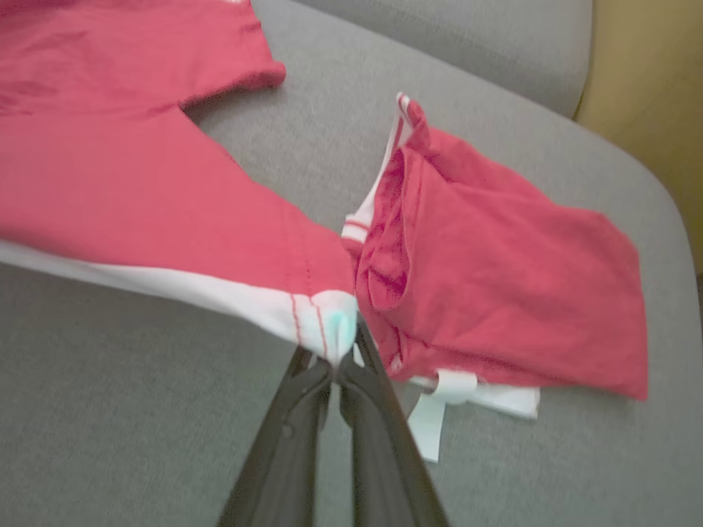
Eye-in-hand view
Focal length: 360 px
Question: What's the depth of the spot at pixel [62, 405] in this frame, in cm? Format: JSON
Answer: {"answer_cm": 17.5}

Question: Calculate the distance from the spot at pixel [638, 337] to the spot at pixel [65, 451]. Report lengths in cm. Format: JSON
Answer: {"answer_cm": 37.0}

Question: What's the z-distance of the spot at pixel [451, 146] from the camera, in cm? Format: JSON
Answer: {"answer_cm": 26.8}

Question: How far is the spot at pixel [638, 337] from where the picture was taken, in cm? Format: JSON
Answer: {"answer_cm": 26.4}

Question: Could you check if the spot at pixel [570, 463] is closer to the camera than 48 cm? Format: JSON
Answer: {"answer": true}

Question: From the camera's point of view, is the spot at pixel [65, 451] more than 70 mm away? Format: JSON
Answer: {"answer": true}

